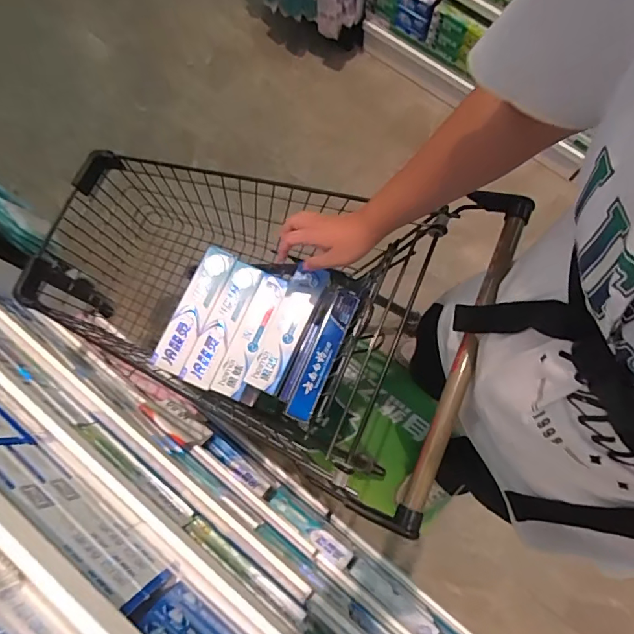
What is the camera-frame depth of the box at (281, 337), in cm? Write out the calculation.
Edges: (316, 270), (259, 390)
True size parallel to the image plane ≈ 22.5 cm
Apparent size = √((316 − 259)² + (390 − 270)²) = 133 px
Focal length ≈ 460 px
Distance from the camera = focal length × true size / apparent size = 460 × 22.5 / 133 = 77.8 cm
